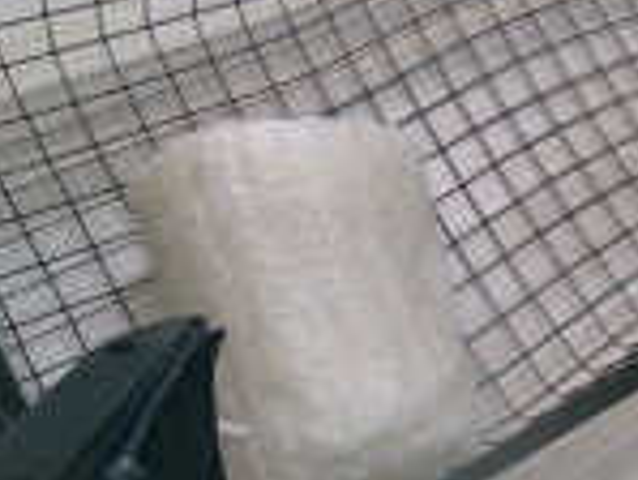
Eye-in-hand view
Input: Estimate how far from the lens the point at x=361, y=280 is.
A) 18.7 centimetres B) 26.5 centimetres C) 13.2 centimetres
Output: A
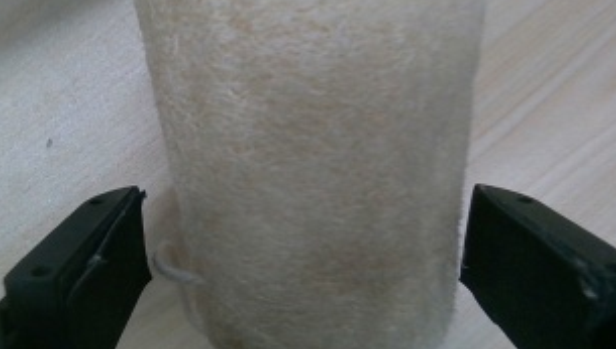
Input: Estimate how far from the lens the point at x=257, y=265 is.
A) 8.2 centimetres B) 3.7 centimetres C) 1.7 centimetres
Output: A
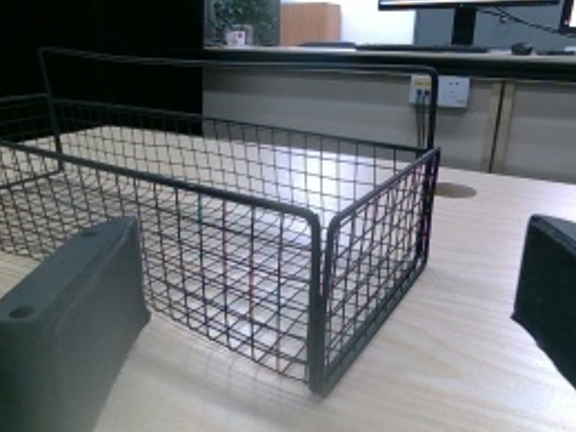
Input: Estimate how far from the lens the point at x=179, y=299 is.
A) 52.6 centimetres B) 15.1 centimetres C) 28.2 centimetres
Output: C
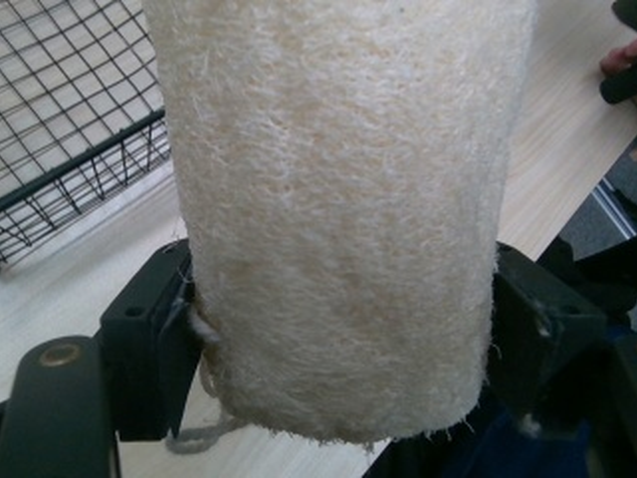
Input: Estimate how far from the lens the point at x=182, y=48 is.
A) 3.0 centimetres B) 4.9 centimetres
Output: B
